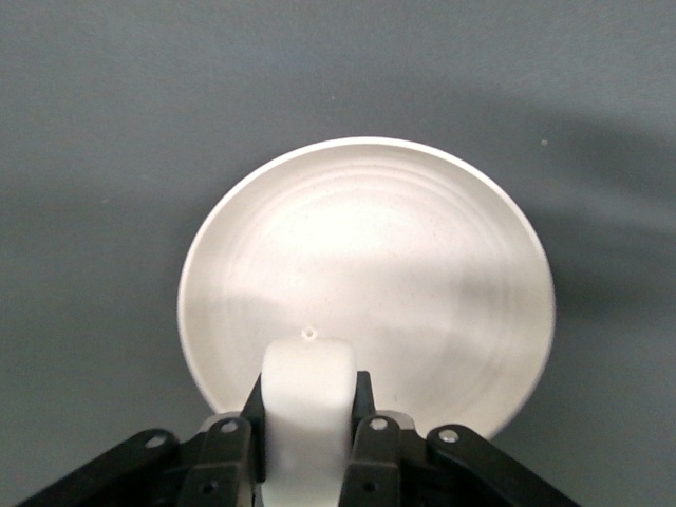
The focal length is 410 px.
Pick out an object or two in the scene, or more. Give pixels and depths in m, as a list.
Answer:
- bun [307,406]: 0.127 m

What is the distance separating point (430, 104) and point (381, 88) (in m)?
0.03

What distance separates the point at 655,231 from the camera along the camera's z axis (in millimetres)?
230

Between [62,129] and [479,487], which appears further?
[62,129]

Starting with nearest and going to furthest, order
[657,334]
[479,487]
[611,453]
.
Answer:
1. [479,487]
2. [657,334]
3. [611,453]

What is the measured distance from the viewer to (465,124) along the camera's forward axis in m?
0.22

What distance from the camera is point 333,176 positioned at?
220 mm

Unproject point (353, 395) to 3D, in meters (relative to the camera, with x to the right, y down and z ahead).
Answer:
(0.004, 0.045, 0.133)

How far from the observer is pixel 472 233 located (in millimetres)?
225

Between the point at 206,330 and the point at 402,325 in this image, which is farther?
the point at 402,325

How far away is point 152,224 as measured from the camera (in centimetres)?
23.6

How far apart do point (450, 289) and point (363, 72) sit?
0.423 feet

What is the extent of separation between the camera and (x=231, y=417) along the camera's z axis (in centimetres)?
12.5

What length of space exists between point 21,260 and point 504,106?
0.956 ft

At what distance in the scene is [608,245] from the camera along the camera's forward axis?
9.18 inches

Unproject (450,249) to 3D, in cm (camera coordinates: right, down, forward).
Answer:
(6.2, -0.5, 23.1)

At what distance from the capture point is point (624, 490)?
28.5cm

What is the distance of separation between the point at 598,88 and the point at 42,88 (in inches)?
11.47
